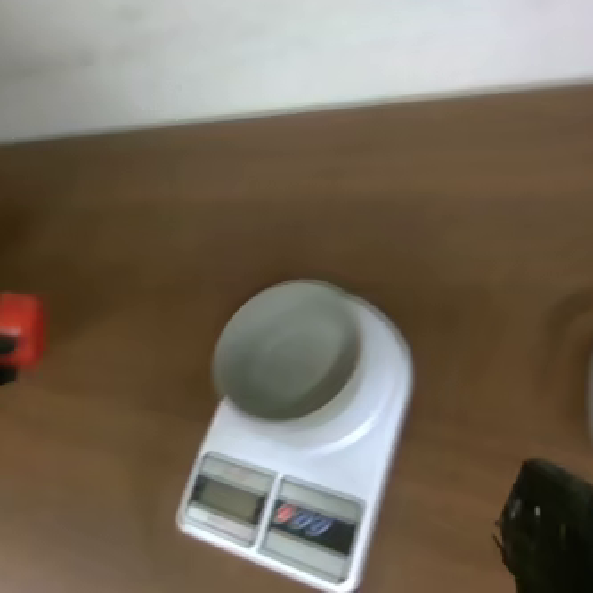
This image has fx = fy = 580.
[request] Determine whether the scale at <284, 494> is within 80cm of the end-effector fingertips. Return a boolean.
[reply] True
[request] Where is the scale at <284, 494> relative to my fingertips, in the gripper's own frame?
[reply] Right by 3.4cm, down by 26.6cm, forward by 25.8cm
